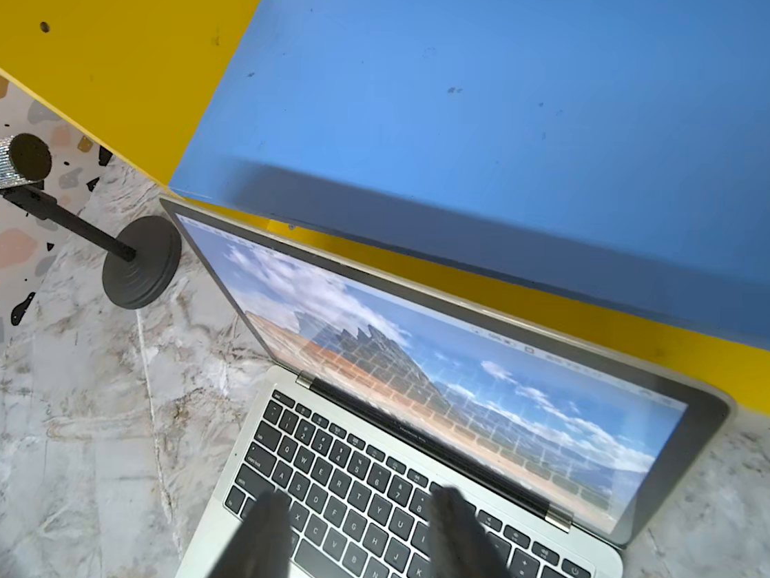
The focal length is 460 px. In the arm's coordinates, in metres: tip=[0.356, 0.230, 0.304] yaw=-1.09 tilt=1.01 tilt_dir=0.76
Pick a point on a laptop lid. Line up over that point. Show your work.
Laptop lid: pixel (569, 418)
Going straight down, the gripper lands at: (528, 511)
Gap right in the picture ~ 0.039 m
Gap up in the picture ~ 0.034 m
Picture right, in the arm's axes = (cos(yaw), sin(yaw)) = (cos(-1.09), sin(-1.09)) = (0.462, -0.887)
Picture up, in the arm's axes = (-sin(yaw), cos(yaw)) = (0.887, 0.462)
Move = gap right * picture right + gap up * picture up = 0.039 * (0.462, -0.887) + 0.034 * (0.887, 0.462) = (0.048, -0.019) m
New position = tip + move = (0.356, 0.230) + (0.048, -0.019) = (0.404, 0.211) m
Length of the move = sqrt(0.048**2 + (-0.019)**2) = 0.052 m
Lined up already (within 0.02 m)? 0.052 >= 0.02, so no
